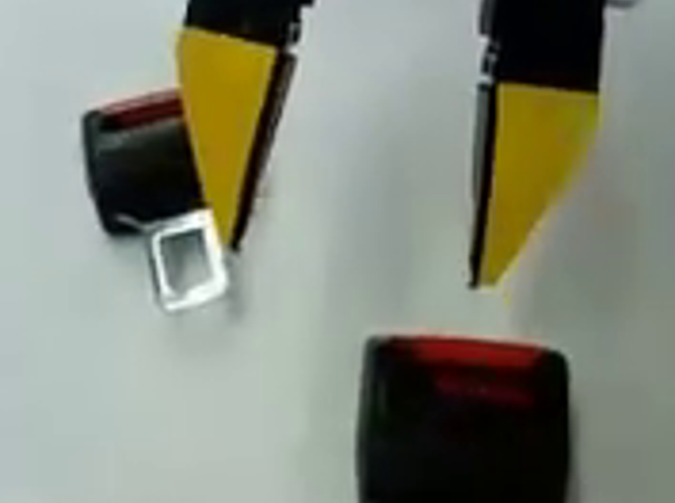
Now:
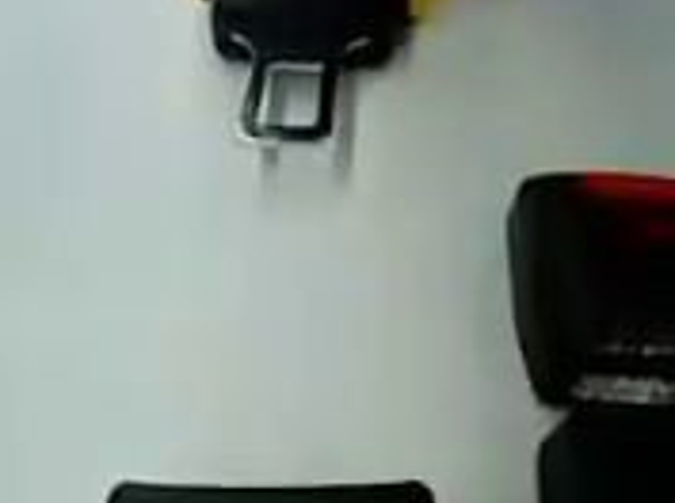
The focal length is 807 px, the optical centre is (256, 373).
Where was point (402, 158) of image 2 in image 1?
[313, 291]
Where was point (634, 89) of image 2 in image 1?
hidden
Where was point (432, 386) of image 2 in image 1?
[298, 493]
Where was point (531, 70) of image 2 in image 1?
[449, 208]
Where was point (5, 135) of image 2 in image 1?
out of view
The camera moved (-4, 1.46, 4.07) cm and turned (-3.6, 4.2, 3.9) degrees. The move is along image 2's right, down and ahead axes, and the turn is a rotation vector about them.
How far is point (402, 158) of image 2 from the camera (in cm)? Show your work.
Same point in image 1: (313, 291)
Lens distortion: too large to triangulate
Estimated depth ≈ 19.8 cm
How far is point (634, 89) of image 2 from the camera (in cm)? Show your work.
Same point in image 1: hidden, so can't triangulate
Estimated depth ≈ 20.6 cm
